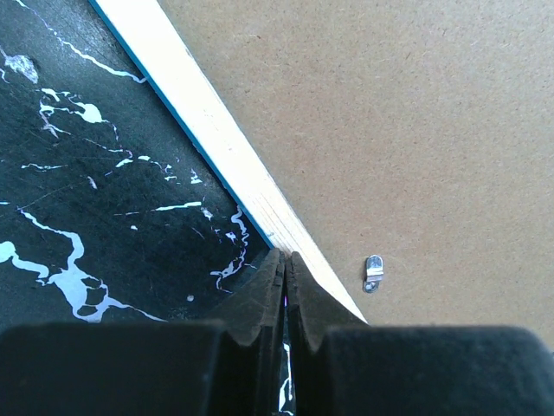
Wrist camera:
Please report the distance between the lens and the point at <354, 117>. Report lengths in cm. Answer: 15.7 cm
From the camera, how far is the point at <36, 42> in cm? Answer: 11.7 cm
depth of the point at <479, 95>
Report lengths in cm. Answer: 16.7 cm
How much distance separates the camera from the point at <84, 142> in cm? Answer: 13.0 cm
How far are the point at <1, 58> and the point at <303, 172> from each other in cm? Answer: 10.9 cm
